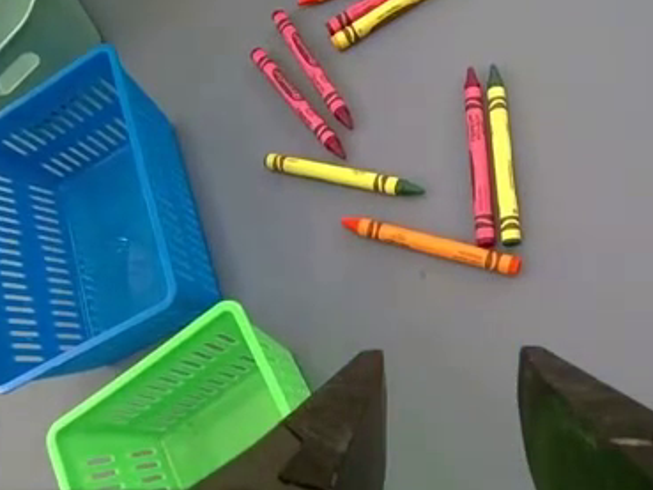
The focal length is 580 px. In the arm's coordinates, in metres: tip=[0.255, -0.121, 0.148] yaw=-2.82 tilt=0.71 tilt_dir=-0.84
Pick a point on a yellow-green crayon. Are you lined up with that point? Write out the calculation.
Yellow-green crayon: at (498, 96)
Where the gripper would land, going straight down: (535, 422)
Error right in the picture ≈ -0.006 m
Error up in the picture ≈ 0.151 m
Picture right, in the arm's axes = (cos(yaw), sin(yaw)) = (cos(-2.82), sin(-2.82)) = (-0.949, -0.316)
Picture up, in the arm's axes = (-sin(yaw), cos(yaw)) = (0.316, -0.949)
Move = error right × picture right + error up × picture up = -0.006 × (-0.949, -0.316) + 0.151 × (0.316, -0.949) = (0.053, -0.141) m
Goal = tip + move = (0.255, -0.121) + (0.053, -0.141) = (0.308, -0.262) m
Distance to move = √(0.053² + (-0.141)²) = 0.151 m
Lined up (within 0.02 m)? 0.151 ≥ 0.02, so no
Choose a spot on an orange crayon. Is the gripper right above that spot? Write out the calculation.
Orange crayon: at (498, 262)
Where the gripper would land, going straight down: (535, 422)
Error right in the picture ≈ -0.011 m
Error up in the picture ≈ 0.070 m
Picture right, in the arm's axes = (cos(yaw), sin(yaw)) = (cos(-2.82), sin(-2.82)) = (-0.949, -0.316)
Picture up, in the arm's axes = (-sin(yaw), cos(yaw)) = (0.316, -0.949)
Move = error right × picture right + error up × picture up = -0.011 × (-0.949, -0.316) + 0.070 × (0.316, -0.949) = (0.033, -0.063) m
Goal = tip + move = (0.255, -0.121) + (0.033, -0.063) = (0.288, -0.184) m
Distance to move = √(0.033² + (-0.063)²) = 0.071 m
Lined up (within 0.02 m)? 0.071 ≥ 0.02, so no
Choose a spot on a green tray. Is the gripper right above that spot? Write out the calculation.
Green tray: at (169, 414)
Where the gripper would land, going straight down: (535, 422)
Error right in the picture ≈ -0.179 m
Error up in the picture ≈ 0.007 m
Picture right, in the arm's axes = (cos(yaw), sin(yaw)) = (cos(-2.82), sin(-2.82)) = (-0.949, -0.316)
Picture up, in the arm's axes = (-sin(yaw), cos(yaw)) = (0.316, -0.949)
Move = error right × picture right + error up × picture up = -0.179 × (-0.949, -0.316) + 0.007 × (0.316, -0.949) = (0.172, 0.050) m
Goal = tip + move = (0.255, -0.121) + (0.172, 0.050) = (0.427, -0.071) m
Distance to move = √(0.172² + 0.050²) = 0.179 m
Lined up (within 0.02 m)? 0.179 ≥ 0.02, so no
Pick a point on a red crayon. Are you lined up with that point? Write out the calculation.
Red crayon: at (262, 61)
Where the gripper would land, going straight down: (535, 422)
Error right in the picture ≈ -0.135 m
Error up in the picture ≈ 0.200 m
Picture right, in the arm's axes = (cos(yaw), sin(yaw)) = (cos(-2.82), sin(-2.82)) = (-0.949, -0.316)
Picture up, in the arm's axes = (-sin(yaw), cos(yaw)) = (0.316, -0.949)
Move = error right × picture right + error up × picture up = -0.135 × (-0.949, -0.316) + 0.200 × (0.316, -0.949) = (0.191, -0.147) m
Goal = tip + move = (0.255, -0.121) + (0.191, -0.147) = (0.446, -0.268) m
Distance to move = √(0.191² + (-0.147)²) = 0.241 m
Lined up (within 0.02 m)? 0.241 ≥ 0.02, so no
